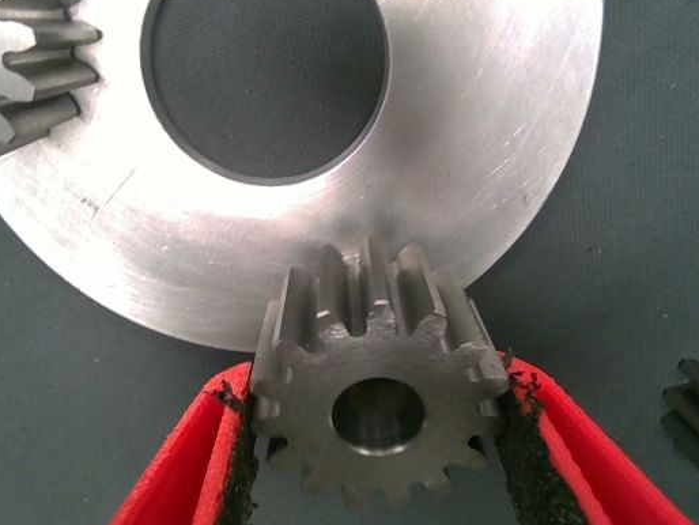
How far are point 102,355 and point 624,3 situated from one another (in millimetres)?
150

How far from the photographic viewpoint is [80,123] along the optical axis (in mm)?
105

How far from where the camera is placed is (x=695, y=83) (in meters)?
0.118

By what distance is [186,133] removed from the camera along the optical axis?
0.113 metres

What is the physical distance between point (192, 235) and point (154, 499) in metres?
0.065

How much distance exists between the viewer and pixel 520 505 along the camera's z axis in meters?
0.084

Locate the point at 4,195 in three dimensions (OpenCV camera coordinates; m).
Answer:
(-0.076, -0.015, 0.110)

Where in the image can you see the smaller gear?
(374,385)

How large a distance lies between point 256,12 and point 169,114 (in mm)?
29

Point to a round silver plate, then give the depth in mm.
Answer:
(497, 94), 109 mm

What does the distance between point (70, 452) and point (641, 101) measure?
0.584 ft

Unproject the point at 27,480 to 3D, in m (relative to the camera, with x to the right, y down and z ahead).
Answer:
(-0.097, 0.066, 0.156)

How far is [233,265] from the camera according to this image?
12.2 centimetres

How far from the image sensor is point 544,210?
128 millimetres

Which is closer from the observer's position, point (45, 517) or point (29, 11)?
point (29, 11)

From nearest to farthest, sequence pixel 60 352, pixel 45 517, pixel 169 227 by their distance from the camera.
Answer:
pixel 169 227, pixel 60 352, pixel 45 517

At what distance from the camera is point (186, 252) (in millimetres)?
119

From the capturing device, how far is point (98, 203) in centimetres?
11.3

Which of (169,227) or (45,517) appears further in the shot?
(45,517)
